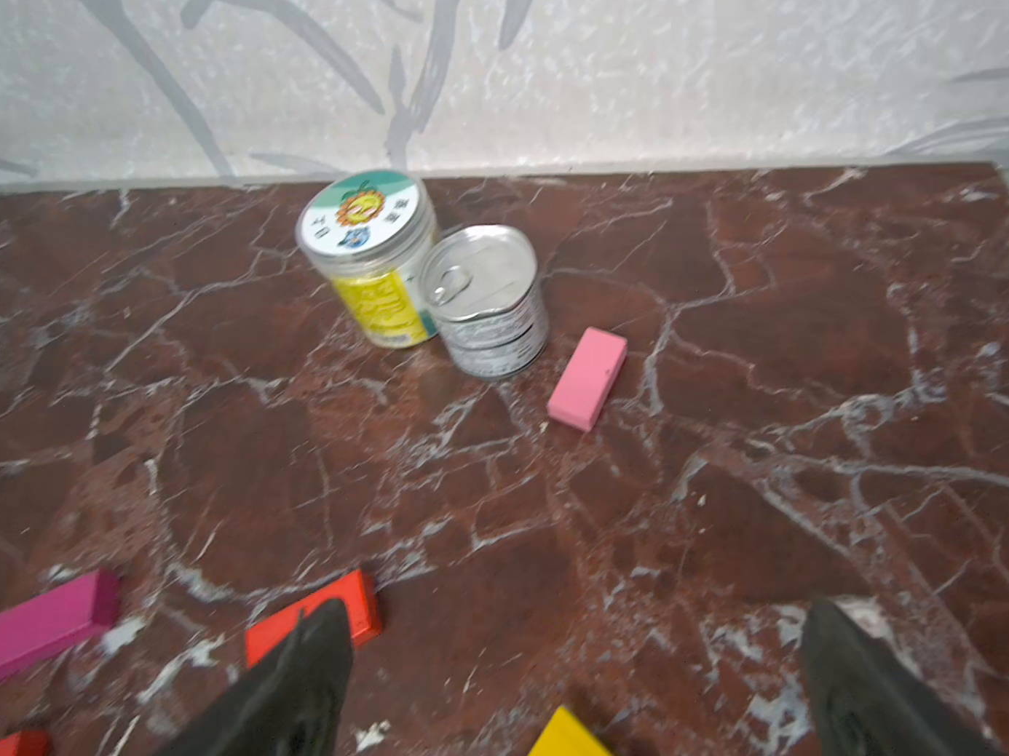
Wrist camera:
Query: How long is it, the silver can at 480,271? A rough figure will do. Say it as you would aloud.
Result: Nine centimetres
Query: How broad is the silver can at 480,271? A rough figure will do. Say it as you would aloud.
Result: Six centimetres
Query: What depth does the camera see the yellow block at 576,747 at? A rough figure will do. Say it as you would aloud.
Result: Twenty-one centimetres
